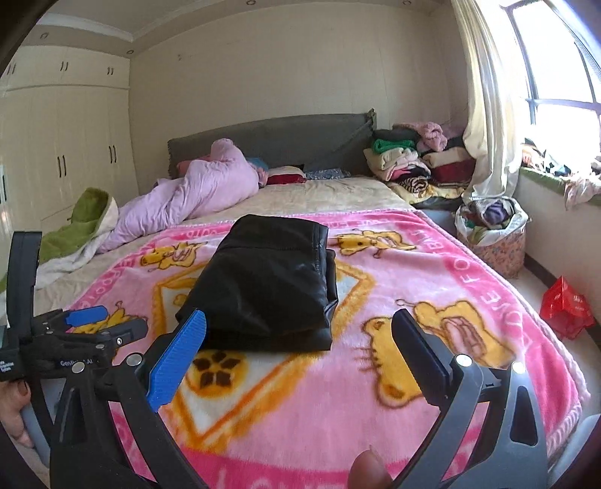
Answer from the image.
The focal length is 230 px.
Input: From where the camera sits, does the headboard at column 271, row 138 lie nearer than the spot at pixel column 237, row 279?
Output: no
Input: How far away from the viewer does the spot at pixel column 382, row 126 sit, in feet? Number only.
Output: 6.7
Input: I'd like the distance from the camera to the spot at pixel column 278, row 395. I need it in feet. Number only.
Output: 0.7
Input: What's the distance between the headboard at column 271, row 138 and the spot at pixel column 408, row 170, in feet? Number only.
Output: 4.2
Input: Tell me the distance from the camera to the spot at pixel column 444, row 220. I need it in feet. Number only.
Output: 4.7
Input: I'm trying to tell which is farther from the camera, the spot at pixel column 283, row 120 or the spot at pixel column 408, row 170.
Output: spot at pixel column 283, row 120
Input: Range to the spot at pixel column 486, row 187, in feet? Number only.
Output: 4.0
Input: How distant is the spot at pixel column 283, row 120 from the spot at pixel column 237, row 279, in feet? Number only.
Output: 7.0
